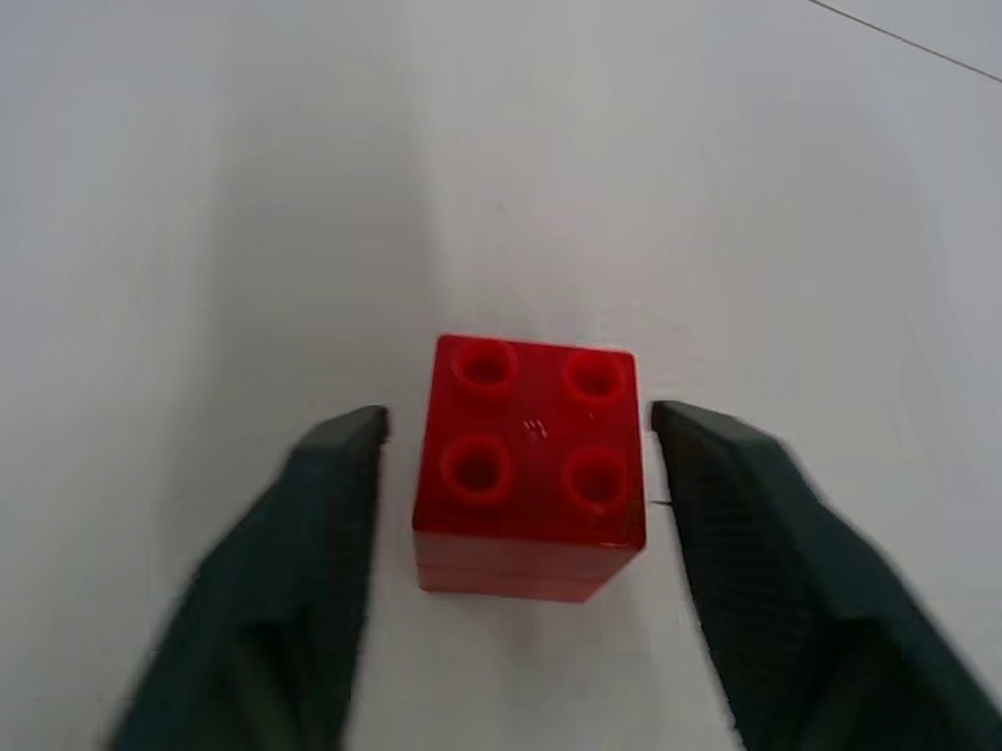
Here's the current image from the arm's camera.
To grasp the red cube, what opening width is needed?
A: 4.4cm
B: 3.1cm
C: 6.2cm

B

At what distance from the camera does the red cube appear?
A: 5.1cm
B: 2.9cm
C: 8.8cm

C

